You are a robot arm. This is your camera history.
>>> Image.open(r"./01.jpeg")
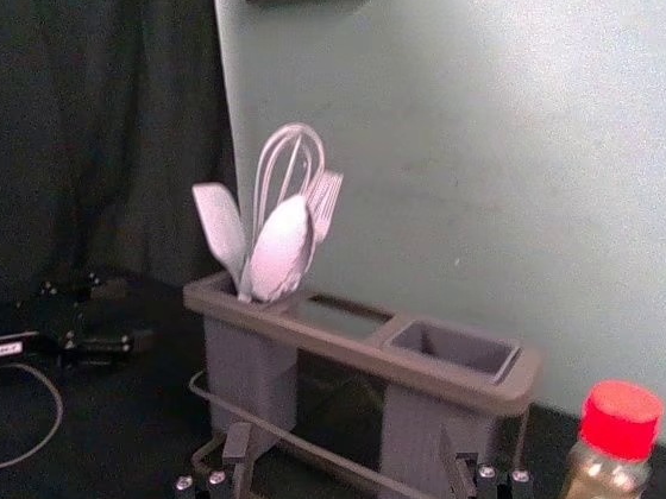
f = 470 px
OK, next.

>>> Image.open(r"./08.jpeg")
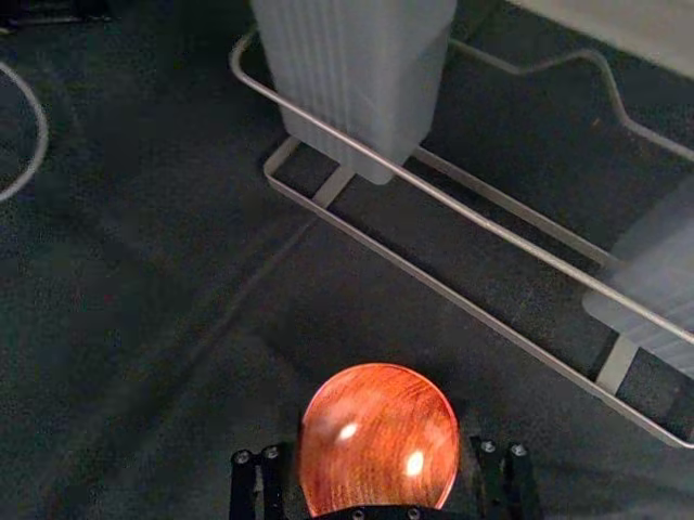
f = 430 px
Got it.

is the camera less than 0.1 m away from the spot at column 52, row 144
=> No.
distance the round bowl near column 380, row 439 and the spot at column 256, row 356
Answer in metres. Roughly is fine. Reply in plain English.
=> Around 0.07 m.
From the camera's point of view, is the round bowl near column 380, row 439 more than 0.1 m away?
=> Yes.
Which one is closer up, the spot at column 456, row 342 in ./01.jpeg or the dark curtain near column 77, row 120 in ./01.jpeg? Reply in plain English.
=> The closer one is the spot at column 456, row 342 in ./01.jpeg.
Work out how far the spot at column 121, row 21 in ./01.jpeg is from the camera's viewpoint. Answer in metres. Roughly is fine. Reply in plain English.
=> It's roughly 0.81 m from the lens.
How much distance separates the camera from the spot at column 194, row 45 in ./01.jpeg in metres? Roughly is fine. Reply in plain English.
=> Estimated at 0.88 m.
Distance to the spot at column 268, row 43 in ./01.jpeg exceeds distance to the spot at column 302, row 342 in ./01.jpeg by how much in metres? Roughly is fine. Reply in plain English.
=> That's about 0.62 m.
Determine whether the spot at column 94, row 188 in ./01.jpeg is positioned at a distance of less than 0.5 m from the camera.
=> No.
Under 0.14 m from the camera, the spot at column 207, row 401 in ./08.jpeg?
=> No.
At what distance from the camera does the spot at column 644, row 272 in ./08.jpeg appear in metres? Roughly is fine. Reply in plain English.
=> Around 0.13 m.
